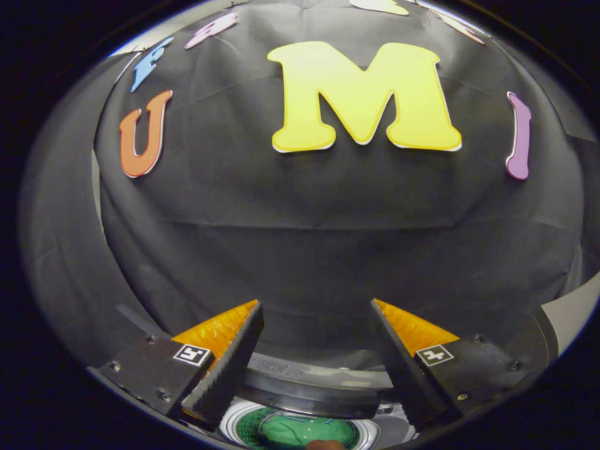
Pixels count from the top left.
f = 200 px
- more distant: point (405, 334) or point (395, 125): point (395, 125)
- depth of point (446, 285) (centimeters): 34.2
- farther one between point (405, 255) and point (279, 97): point (405, 255)
- point (311, 320) z distance from camera (centimeters): 43.5
